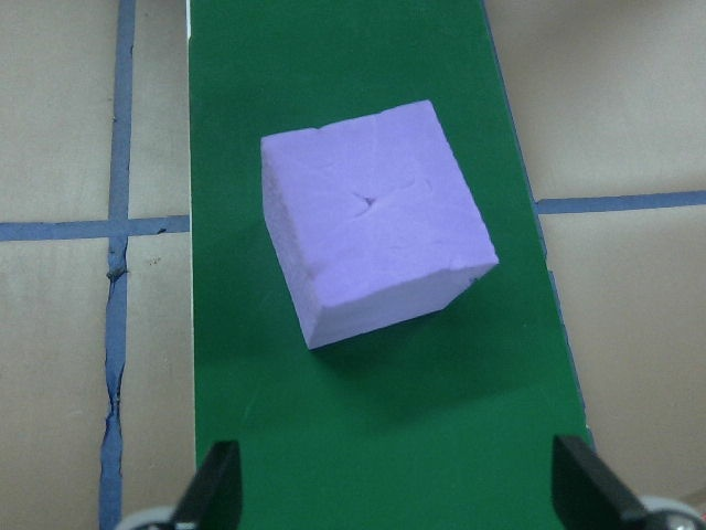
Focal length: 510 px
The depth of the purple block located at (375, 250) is 154 millimeters.
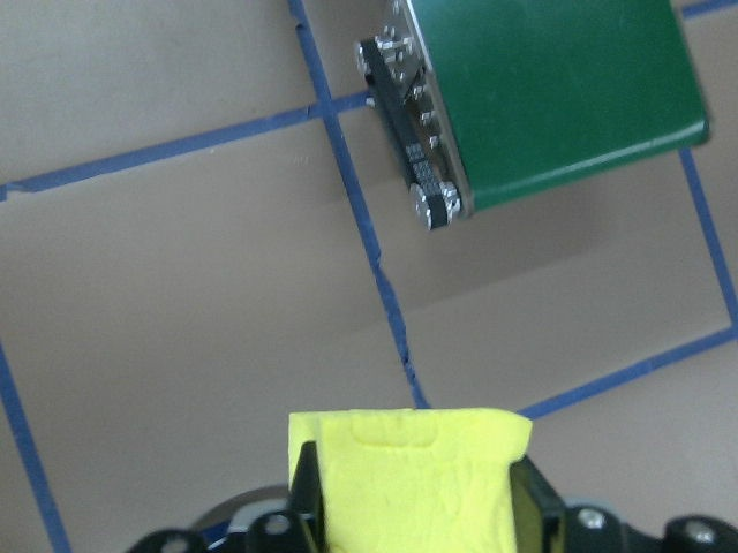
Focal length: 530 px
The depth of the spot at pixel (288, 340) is 346 millimeters.
